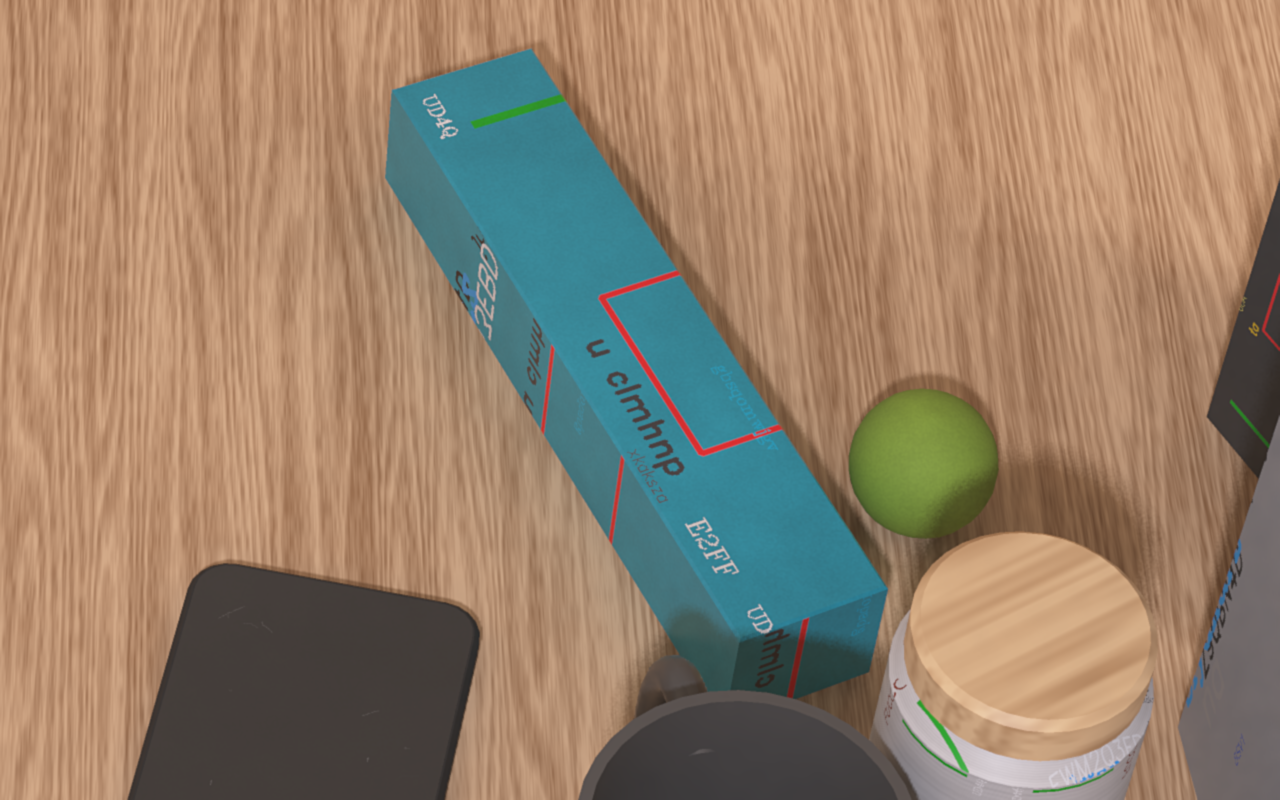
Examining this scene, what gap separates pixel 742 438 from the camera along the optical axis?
112.8cm

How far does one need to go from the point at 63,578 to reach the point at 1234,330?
319 millimetres

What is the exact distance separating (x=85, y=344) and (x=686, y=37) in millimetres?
211

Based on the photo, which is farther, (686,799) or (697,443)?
(697,443)

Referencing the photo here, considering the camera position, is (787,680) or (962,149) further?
(962,149)

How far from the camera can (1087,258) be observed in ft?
4.04

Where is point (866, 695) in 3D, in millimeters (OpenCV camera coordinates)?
(59, 77, 1125)

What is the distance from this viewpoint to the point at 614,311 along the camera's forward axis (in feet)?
3.78

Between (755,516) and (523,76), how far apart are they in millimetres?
163

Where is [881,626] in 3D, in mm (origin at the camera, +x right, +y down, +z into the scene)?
(63, 59, 1140)

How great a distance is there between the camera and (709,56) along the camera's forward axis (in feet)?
4.16

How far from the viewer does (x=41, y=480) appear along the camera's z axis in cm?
114.5

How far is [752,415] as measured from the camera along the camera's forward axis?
3.718ft

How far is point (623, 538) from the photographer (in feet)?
3.73

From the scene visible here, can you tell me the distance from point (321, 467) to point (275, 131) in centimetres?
12.3

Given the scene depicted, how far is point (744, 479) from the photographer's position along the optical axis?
1.12m

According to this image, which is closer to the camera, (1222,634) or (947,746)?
(947,746)
